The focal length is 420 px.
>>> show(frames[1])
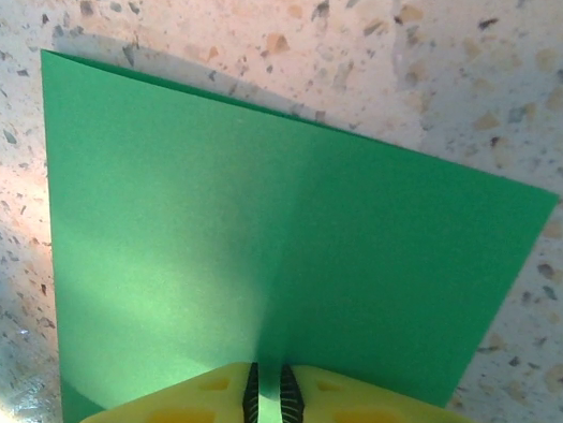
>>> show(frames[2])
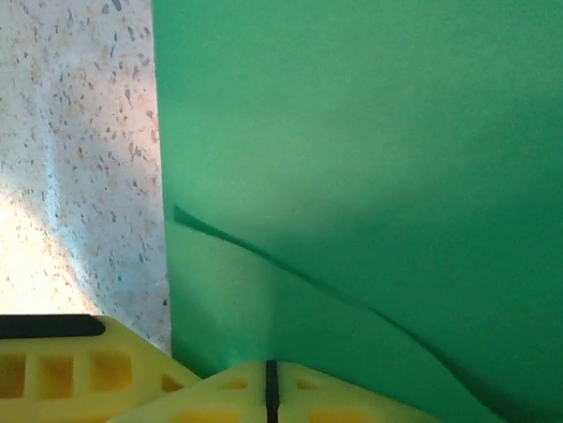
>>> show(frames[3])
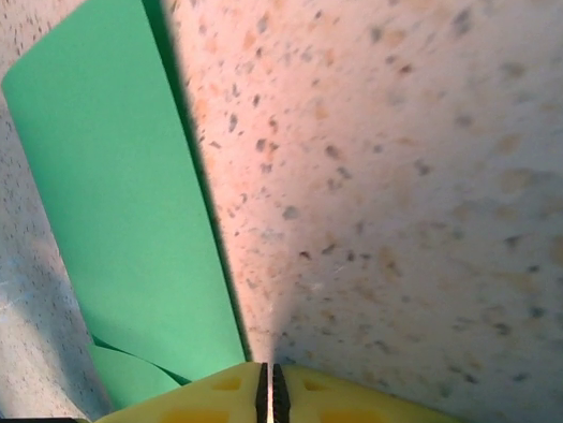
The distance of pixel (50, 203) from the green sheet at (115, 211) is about 2 inches.
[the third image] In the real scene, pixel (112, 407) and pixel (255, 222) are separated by 6 inches, point to point.
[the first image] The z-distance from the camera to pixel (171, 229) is 3 inches.
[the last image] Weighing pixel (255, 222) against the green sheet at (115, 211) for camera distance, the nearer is pixel (255, 222).
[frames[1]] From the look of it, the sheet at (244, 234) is 3 inches from the camera.
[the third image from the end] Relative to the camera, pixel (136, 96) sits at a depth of 3 inches.
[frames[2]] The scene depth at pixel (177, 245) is 4 inches.
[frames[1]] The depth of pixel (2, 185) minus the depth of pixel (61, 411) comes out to -1 inch.
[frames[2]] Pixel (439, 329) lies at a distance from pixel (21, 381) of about 4 inches.
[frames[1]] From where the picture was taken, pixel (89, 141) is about 4 inches away.
